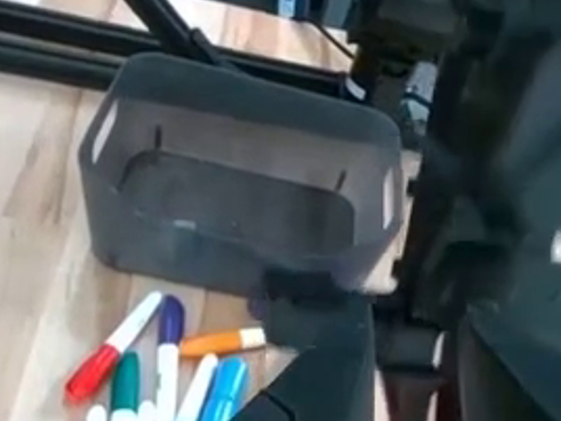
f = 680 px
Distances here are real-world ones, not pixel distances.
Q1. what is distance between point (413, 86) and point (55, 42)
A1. It's about 30.5 centimetres.

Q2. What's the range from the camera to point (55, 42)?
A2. 59.4 centimetres from the camera.

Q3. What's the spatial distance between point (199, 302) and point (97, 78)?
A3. Approximately 23.0 centimetres.

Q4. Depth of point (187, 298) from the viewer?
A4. It's roughly 44.6 centimetres from the lens.

